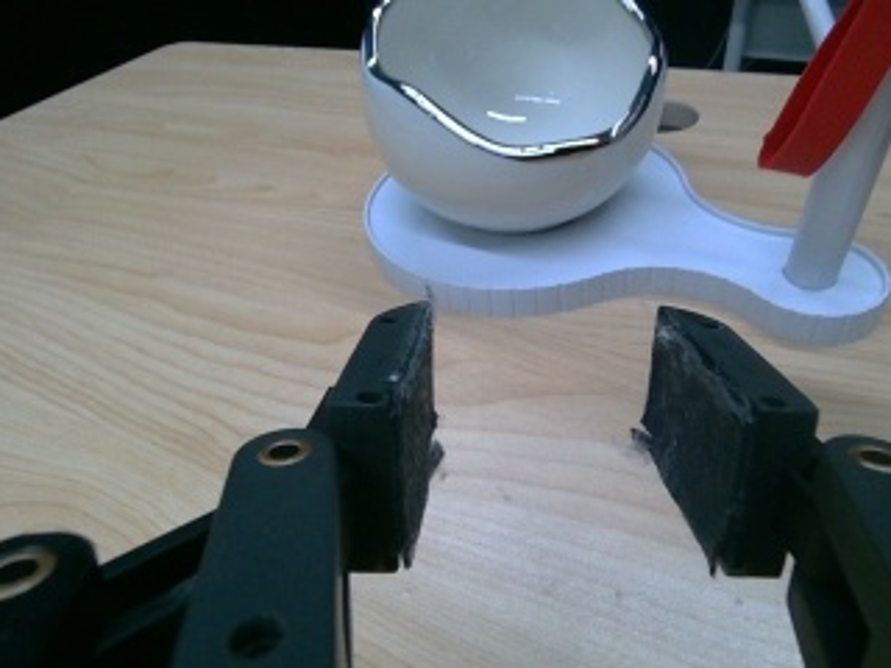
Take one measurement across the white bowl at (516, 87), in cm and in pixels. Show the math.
Actual size ≈ 12.0 cm
Opposite edges: (368, 115), (658, 115)
Apparent size = 658 − 368 = 290 px
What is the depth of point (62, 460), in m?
0.232
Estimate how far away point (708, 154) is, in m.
0.353
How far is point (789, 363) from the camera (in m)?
0.230
